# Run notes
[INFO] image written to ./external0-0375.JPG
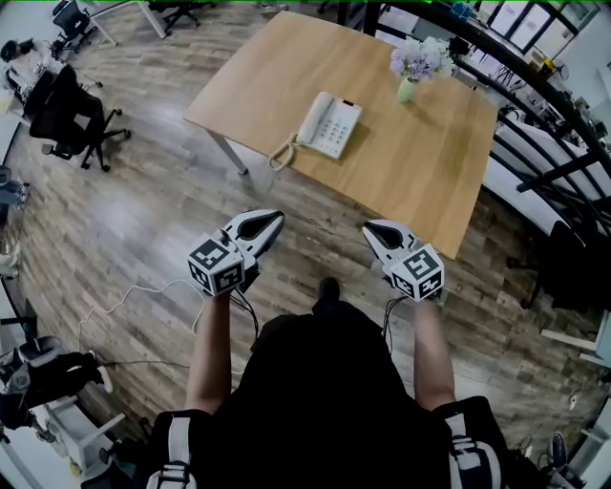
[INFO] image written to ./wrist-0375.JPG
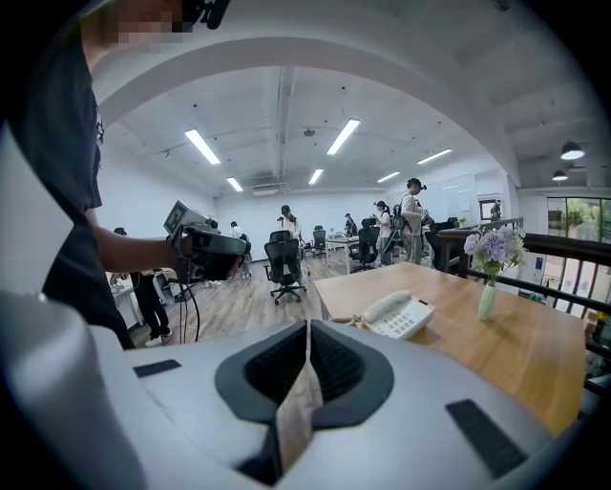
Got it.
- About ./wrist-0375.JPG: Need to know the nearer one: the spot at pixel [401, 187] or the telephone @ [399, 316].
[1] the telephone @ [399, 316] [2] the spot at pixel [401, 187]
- [1] the telephone @ [399, 316]
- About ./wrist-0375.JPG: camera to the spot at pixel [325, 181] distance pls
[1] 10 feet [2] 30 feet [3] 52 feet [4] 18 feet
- [4] 18 feet
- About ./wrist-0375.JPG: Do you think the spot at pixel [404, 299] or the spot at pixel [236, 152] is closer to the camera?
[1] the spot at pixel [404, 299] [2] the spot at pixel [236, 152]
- [1] the spot at pixel [404, 299]
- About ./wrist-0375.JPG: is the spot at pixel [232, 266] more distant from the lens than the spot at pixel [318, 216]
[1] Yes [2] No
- [2] No
